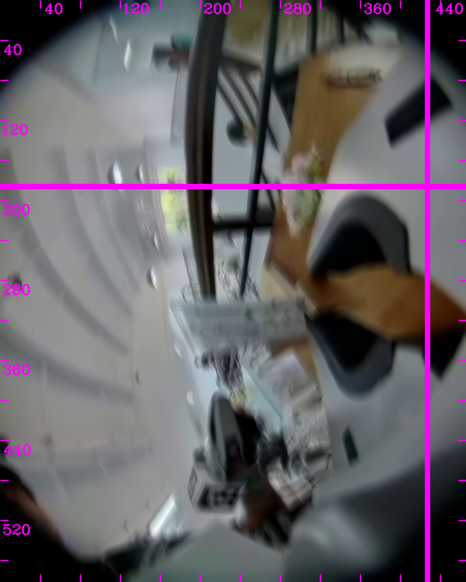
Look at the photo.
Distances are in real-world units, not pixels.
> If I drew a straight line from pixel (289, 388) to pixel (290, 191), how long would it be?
The distance is about 8.9 feet.
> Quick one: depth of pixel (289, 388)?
It's 6.7 feet away.
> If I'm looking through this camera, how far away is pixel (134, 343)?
12.6 feet from the camera.
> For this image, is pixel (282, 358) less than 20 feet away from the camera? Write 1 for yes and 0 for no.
1
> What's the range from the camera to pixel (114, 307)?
About 11.2 feet from the camera.
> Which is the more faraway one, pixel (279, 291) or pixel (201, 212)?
Pixel (279, 291) is further.
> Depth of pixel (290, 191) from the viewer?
Looks like 0.9 feet.
